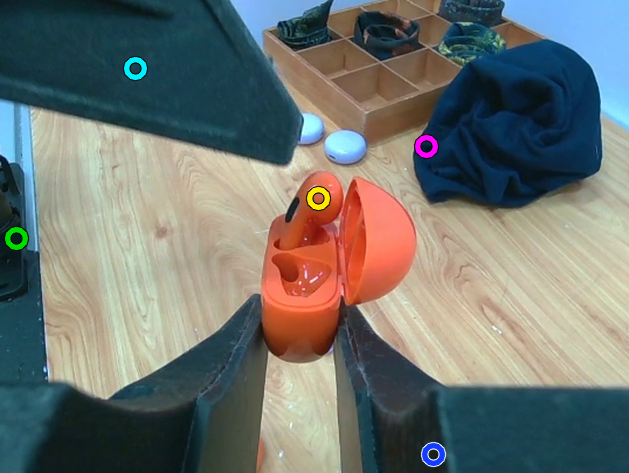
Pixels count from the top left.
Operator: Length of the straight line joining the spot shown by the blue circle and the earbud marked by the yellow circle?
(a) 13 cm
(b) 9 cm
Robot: b
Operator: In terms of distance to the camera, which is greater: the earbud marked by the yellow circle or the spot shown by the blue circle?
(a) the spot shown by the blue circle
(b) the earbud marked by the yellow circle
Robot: b
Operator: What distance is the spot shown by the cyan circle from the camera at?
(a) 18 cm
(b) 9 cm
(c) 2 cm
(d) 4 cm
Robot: b
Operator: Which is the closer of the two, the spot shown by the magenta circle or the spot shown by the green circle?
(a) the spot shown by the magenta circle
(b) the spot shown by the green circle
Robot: b
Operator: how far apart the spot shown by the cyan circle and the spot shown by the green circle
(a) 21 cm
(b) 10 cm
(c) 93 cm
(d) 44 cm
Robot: d
